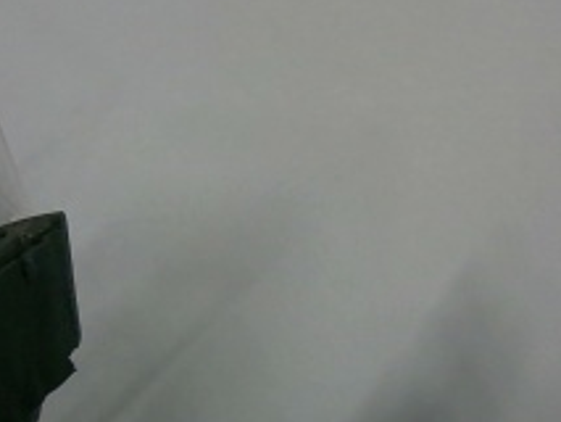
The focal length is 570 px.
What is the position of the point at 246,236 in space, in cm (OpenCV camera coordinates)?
(-0.8, 0.6, 14.4)

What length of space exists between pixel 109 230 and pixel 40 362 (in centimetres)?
6.1

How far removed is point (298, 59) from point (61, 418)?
4.84 inches

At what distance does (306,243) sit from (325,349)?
0.028 metres

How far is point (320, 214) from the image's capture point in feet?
0.496

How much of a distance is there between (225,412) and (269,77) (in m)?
0.101

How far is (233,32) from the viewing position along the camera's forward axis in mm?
185

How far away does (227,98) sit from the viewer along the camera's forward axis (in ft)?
0.555

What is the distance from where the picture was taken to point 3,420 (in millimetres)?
73

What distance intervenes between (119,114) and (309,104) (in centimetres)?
5.5

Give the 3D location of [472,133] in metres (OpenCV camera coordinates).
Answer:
(0.060, -0.024, 0.176)

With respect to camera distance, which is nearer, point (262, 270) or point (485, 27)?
point (262, 270)

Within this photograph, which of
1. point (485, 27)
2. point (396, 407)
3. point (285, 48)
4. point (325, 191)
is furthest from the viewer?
point (485, 27)

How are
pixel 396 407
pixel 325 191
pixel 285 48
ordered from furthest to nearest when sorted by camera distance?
pixel 285 48 > pixel 325 191 > pixel 396 407

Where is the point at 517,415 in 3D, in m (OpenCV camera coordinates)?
(0.054, 0.047, 0.128)

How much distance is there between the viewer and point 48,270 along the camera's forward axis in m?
0.084

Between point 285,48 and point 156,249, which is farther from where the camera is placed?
point 285,48

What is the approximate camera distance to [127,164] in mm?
151

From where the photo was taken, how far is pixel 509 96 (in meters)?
0.188

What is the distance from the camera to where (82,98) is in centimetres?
16.2

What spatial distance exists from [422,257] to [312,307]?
0.034 m

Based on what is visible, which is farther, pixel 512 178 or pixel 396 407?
pixel 512 178

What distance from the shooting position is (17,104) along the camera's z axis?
157mm
